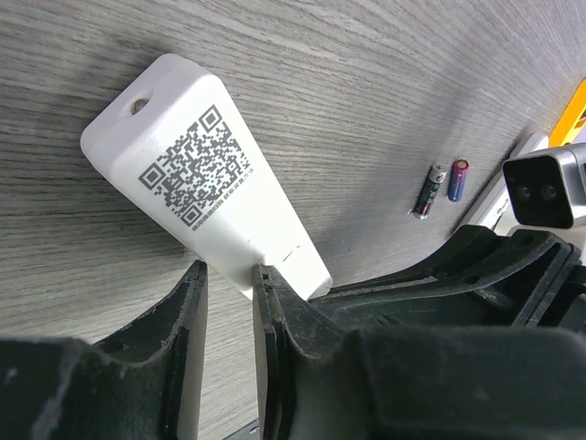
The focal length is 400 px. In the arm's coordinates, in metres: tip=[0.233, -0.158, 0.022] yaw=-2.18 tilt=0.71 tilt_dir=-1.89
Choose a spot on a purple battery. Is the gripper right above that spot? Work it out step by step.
Purple battery: at (460, 173)
Spot straight below the gripper: (234, 269)
Error right in the image: about 0.226 m
Error up in the image: about -0.052 m, ignoring height (the point only appears above the landing spot because of the viewpoint)
Image right, in the arm's axes = (cos(yaw), sin(yaw)) = (cos(-2.18), sin(-2.18)) = (-0.572, -0.820)
Image up, in the arm's axes = (-sin(yaw), cos(yaw)) = (0.820, -0.572)
Move = error right * image right + error up * image up = 0.226 * (-0.572, -0.820) + (-0.052) * (0.820, -0.572) = (-0.172, -0.156) m
Target = tip + move = (0.233, -0.158) + (-0.172, -0.156) = (0.061, -0.314) m
Distance to move = sqrt((-0.172)^2 + (-0.156)^2) = 0.232 m
Lined up (within 0.02 m)? 0.232 >= 0.02, so no
